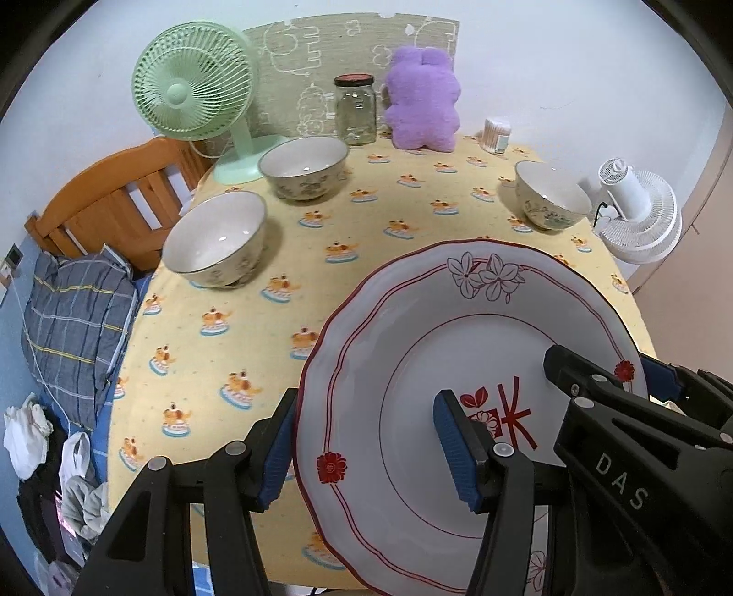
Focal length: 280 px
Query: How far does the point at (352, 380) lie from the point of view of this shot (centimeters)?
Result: 11.2
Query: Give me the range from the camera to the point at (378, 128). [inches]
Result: 19.0
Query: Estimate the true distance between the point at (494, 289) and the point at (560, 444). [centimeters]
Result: 8.5
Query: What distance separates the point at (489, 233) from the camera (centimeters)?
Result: 33.9
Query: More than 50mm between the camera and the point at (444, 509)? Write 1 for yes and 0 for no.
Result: 1
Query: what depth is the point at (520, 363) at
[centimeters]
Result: 12.8
